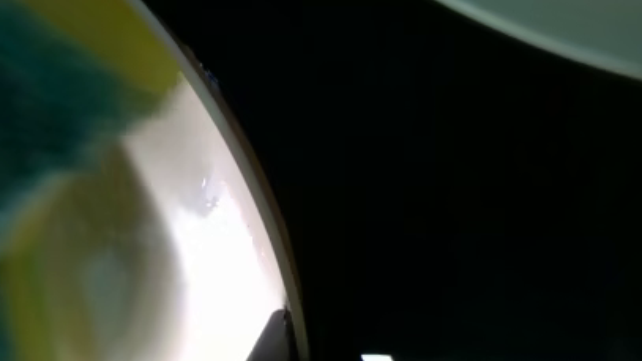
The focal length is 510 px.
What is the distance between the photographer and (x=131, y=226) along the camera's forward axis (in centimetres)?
11.1

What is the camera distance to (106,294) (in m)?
0.117

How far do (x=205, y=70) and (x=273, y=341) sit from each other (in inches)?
1.92

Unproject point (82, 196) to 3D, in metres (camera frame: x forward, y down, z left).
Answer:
(0.114, 0.004, 0.054)

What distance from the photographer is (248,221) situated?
0.099 meters

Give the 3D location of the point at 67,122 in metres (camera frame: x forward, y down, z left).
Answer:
(0.109, -0.013, 0.056)

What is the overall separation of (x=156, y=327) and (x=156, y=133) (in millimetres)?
44

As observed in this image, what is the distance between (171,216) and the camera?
4.19 inches

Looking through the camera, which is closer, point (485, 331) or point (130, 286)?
point (485, 331)

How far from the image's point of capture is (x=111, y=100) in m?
0.106

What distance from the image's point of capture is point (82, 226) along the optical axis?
115mm

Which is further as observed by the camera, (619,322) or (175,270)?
(175,270)

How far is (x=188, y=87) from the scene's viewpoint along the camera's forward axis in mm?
97

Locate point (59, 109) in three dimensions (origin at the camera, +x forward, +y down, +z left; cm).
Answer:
(10.8, -1.5, 5.7)

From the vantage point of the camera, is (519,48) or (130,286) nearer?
(519,48)

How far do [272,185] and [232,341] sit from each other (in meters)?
0.036

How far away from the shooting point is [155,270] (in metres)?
0.111

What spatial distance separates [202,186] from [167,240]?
1.6 centimetres

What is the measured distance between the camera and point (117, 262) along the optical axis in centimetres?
11.4

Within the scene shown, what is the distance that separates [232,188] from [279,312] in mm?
26

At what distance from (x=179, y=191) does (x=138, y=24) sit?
0.034 metres
